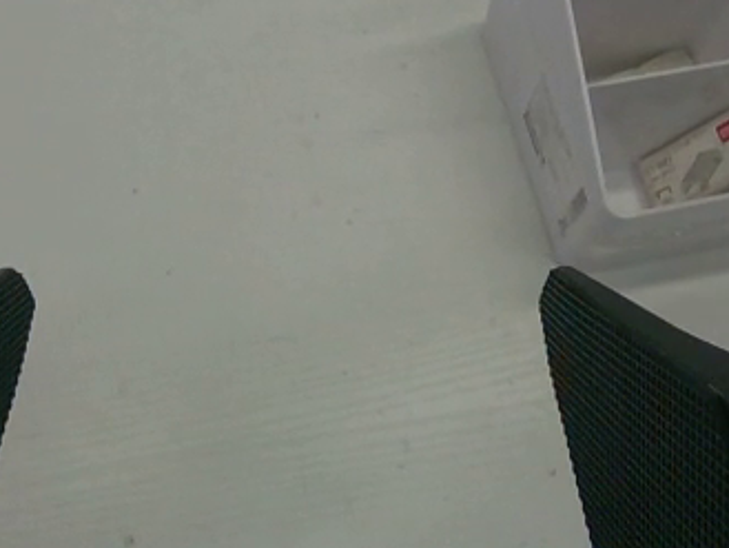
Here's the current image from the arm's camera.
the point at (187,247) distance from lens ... 39.3 centimeters
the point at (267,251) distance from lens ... 39.4 centimeters
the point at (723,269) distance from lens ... 40.6 centimeters
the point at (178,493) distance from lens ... 35.8 centimeters
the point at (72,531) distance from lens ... 35.1 centimeters
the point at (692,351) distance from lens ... 10.5 centimeters
